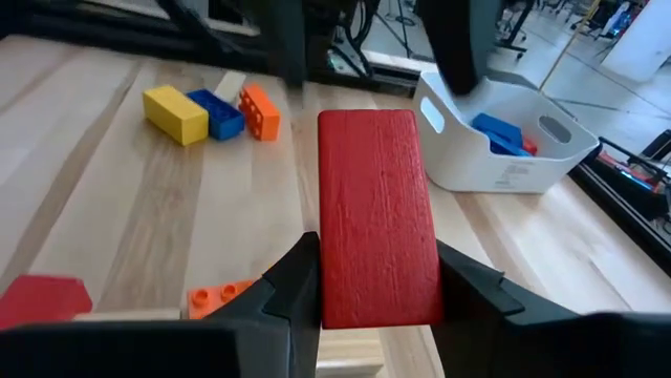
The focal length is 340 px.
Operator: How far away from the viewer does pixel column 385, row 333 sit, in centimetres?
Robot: In this image, the depth of pixel column 385, row 333 is roughly 23.8 cm.
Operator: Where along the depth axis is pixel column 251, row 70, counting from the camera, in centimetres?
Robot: Pixel column 251, row 70 appears at a camera distance of 48.0 cm.
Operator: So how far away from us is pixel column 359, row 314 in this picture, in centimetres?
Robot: The distance from the camera to pixel column 359, row 314 is 7.8 cm.
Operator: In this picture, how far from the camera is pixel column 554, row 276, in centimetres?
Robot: Relative to the camera, pixel column 554, row 276 sits at a depth of 32.5 cm.
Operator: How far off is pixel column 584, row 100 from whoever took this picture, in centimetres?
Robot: The distance between the lens and pixel column 584, row 100 is 368.7 cm.
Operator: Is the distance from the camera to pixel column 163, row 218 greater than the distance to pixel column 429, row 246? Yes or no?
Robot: yes
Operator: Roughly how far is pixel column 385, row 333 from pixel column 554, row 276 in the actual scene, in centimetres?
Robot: The segment joining pixel column 385, row 333 and pixel column 554, row 276 has a length of 19.6 cm.
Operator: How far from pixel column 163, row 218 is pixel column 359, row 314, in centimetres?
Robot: Between pixel column 359, row 314 and pixel column 163, row 218, the distance is 23.2 cm.
